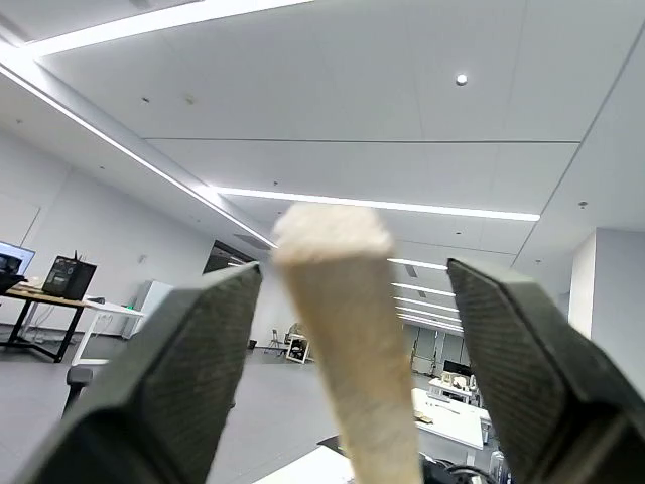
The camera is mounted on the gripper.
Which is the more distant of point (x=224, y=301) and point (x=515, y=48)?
point (x=515, y=48)
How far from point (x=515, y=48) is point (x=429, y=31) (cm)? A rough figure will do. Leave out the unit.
43
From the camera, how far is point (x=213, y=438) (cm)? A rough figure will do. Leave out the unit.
7
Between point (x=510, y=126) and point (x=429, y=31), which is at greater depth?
point (x=510, y=126)
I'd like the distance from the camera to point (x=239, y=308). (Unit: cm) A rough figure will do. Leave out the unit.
8
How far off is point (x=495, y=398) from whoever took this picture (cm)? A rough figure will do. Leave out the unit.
7
